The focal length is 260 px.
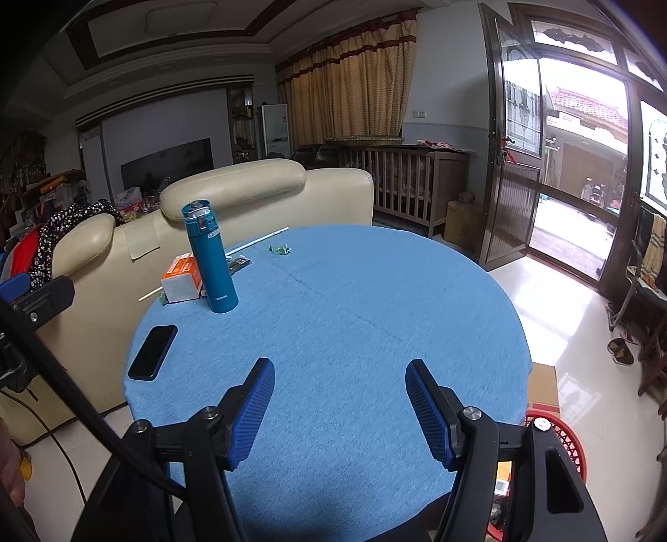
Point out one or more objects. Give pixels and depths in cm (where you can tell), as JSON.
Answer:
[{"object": "orange-white box", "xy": [182, 278], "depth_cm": 51.0}, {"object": "red basket", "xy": [581, 461]}, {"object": "teal flask", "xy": [210, 260], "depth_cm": 44.2}, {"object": "green candy wrapper", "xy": [280, 249], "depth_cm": 73.3}, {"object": "long white stick", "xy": [254, 244], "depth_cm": 79.0}, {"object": "black phone", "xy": [152, 351], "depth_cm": 39.3}]

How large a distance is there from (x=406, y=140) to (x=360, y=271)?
270.0cm

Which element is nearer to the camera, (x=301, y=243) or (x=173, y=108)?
(x=301, y=243)

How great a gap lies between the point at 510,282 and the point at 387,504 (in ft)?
6.408

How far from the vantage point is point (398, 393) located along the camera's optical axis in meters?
0.334

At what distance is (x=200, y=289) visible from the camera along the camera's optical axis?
563 mm

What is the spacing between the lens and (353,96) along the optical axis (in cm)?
266.8

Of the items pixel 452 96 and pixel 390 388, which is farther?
pixel 452 96

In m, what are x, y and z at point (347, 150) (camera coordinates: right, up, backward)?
(0.097, 1.544, -2.458)

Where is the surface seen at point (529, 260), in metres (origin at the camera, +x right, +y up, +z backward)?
(1.838, 0.323, -1.944)

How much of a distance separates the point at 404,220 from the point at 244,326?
2.203 meters

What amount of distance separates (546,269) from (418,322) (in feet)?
7.398

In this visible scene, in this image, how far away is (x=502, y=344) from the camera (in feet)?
1.278

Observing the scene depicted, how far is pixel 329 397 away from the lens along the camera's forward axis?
0.337 meters

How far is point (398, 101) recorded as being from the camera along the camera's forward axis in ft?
7.551

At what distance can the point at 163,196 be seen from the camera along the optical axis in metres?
0.649

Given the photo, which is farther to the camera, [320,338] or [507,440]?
[320,338]

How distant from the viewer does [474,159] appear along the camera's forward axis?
2021 millimetres
